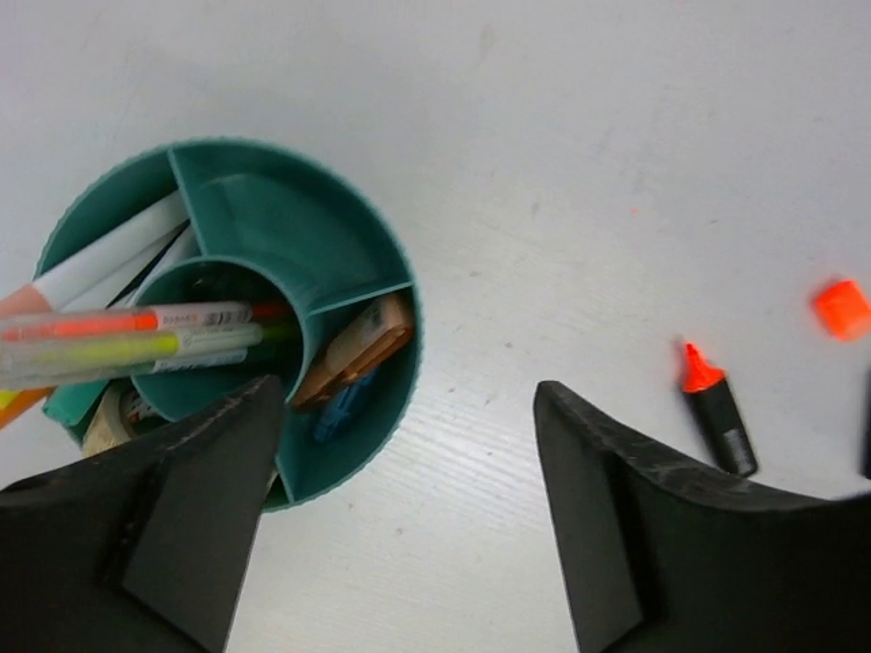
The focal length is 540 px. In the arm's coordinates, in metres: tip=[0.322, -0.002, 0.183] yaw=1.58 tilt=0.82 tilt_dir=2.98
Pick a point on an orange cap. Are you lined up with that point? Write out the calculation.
Orange cap: at (841, 309)
Going straight down, the gripper lands at: (381, 355)
Error right in the picture ≈ 0.291 m
Error up in the picture ≈ 0.015 m
Picture right, in the arm's axes = (cos(yaw), sin(yaw)) = (cos(1.58), sin(1.58)) = (-0.009, 1.000)
Picture up, in the arm's axes = (-sin(yaw), cos(yaw)) = (-1.000, -0.009)
Move = error right × picture right + error up × picture up = 0.291 × (-0.009, 1.000) + 0.015 × (-1.000, -0.009) = (-0.018, 0.291) m
New position = tip + move = (0.322, -0.002) + (-0.018, 0.291) = (0.304, 0.289) m
Length of the move = √((-0.018)² + 0.291²) = 0.292 m
Lined up (within 0.02 m)? 0.292 ≥ 0.02, so no
